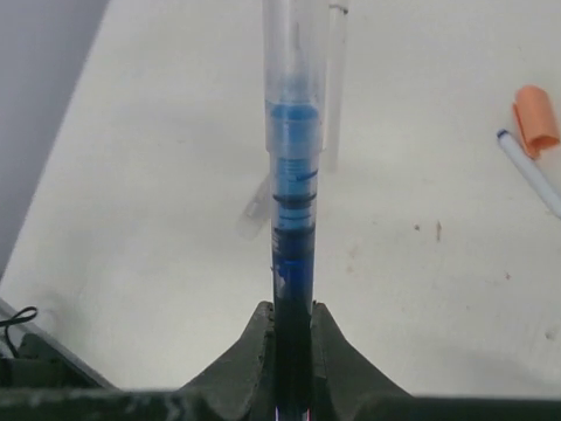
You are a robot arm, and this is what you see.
Give me the longest visible dimension of the orange cap. Answer in a sentence.
Answer: At its longest, the orange cap measures roughly 4 centimetres.
